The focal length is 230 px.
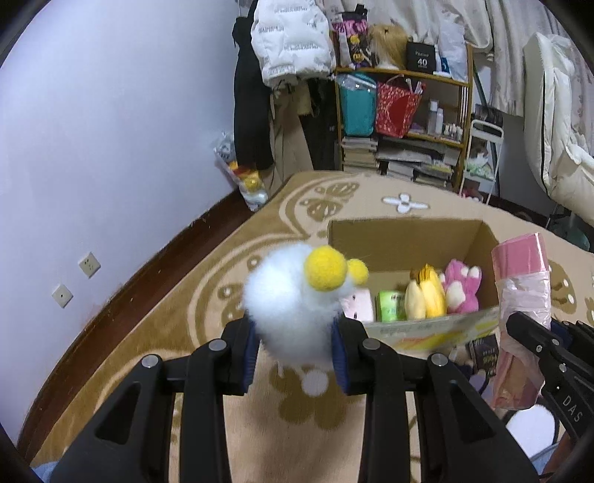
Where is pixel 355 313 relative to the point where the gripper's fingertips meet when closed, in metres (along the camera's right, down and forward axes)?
(0.071, 0.046, 0.117)

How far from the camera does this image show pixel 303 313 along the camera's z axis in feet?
0.28

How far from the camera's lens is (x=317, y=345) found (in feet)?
0.29

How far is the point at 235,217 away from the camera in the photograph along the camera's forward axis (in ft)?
4.61

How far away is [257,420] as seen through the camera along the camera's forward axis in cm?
20.5

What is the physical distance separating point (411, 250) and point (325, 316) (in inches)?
10.80

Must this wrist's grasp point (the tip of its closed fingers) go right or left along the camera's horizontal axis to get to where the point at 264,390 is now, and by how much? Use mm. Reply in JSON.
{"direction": "left", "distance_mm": 36}

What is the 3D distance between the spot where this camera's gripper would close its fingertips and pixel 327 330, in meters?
0.04

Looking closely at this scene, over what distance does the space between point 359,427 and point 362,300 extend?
0.16m

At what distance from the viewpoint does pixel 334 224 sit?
0.956ft

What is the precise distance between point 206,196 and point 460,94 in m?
1.57

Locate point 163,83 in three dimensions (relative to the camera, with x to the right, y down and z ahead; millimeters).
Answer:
(-607, -742, 742)

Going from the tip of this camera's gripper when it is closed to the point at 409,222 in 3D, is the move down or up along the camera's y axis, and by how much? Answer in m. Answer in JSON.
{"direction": "up", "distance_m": 0.061}

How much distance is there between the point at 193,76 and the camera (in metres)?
0.85

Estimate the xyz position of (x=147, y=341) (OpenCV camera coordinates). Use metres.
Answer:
(-0.244, 0.165, 0.301)

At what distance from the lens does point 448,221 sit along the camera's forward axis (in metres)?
0.27

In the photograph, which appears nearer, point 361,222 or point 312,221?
point 361,222

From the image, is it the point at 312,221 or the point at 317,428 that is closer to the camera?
the point at 317,428

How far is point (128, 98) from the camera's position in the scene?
0.64 metres

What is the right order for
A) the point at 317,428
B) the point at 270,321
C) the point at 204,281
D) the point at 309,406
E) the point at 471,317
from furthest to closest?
1. the point at 204,281
2. the point at 309,406
3. the point at 317,428
4. the point at 471,317
5. the point at 270,321

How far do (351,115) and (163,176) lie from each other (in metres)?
0.96

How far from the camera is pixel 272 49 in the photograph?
2.086 ft

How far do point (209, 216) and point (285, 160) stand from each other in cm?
53.6

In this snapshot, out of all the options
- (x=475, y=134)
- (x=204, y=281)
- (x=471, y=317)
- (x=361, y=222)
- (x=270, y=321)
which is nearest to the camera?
(x=270, y=321)

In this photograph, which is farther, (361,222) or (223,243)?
(223,243)

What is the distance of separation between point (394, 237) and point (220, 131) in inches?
45.99

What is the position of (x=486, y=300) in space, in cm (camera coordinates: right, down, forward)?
(28.0, 8.4, 23.7)
